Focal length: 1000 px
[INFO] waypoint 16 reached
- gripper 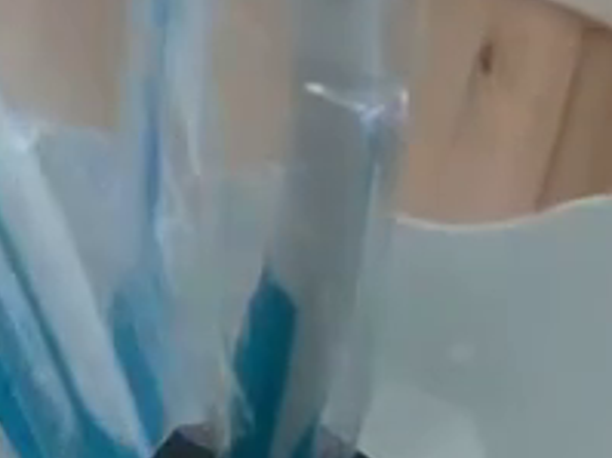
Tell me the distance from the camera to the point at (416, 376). 8.6 in
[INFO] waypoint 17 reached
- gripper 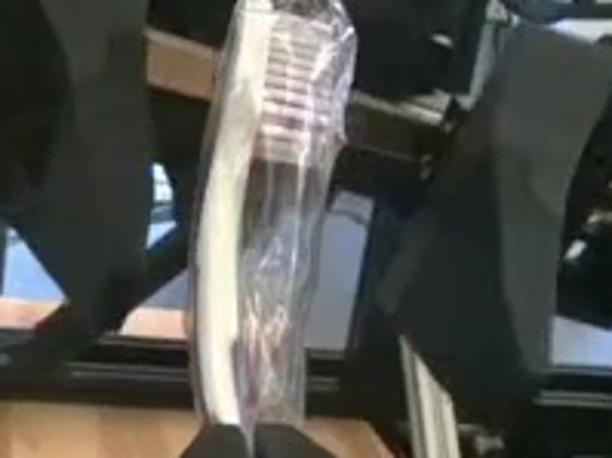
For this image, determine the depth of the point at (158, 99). 7.5 in
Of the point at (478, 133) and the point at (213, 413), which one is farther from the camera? the point at (478, 133)
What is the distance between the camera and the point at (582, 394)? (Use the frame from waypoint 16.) 7.4 in
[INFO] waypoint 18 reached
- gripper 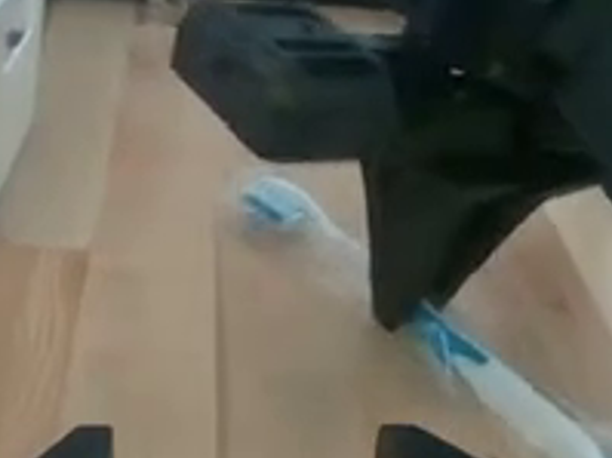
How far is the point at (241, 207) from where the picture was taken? 15.3 in
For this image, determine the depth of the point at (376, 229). 12.1 in
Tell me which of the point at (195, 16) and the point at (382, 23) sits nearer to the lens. the point at (195, 16)
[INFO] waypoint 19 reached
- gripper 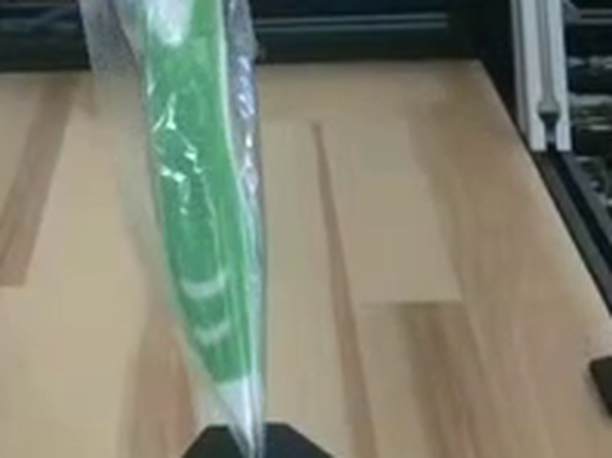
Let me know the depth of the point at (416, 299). 15.9 in
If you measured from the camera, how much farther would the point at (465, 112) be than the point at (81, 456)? 8.6 in
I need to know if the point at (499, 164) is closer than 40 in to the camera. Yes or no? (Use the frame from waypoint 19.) yes
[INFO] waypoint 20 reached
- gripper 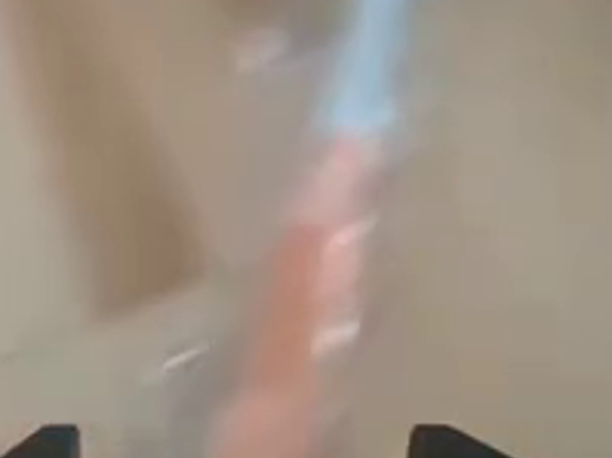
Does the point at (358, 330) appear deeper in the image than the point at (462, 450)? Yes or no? yes
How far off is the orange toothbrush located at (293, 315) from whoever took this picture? 5.1 in
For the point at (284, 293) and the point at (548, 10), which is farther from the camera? the point at (548, 10)
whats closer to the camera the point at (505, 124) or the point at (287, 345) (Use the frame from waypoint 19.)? the point at (287, 345)
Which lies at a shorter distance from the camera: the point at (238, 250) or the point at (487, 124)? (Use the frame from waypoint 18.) the point at (487, 124)
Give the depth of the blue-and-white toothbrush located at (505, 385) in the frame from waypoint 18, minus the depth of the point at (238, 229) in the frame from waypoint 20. 7.0 in
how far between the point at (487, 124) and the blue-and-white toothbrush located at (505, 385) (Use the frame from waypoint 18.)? 3.4 in
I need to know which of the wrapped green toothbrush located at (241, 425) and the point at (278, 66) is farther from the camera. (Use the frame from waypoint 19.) the point at (278, 66)
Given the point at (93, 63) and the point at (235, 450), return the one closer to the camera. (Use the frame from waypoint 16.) the point at (235, 450)
